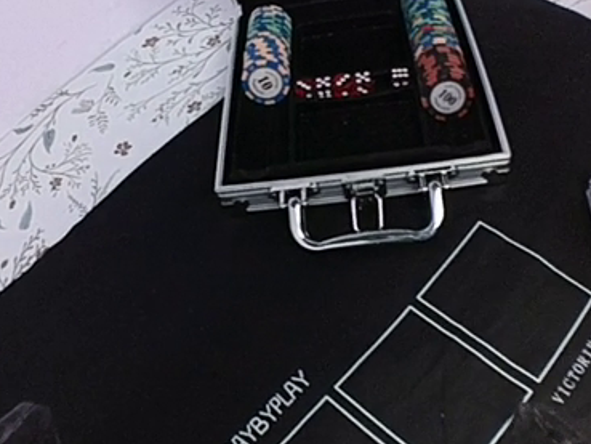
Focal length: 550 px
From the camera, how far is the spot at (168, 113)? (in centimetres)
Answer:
47.4 cm.
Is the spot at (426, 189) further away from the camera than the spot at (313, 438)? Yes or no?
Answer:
Yes.
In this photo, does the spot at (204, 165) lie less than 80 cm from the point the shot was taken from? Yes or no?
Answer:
Yes.
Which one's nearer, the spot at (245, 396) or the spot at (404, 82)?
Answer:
The spot at (245, 396).
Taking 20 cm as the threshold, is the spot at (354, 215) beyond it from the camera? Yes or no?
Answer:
Yes.
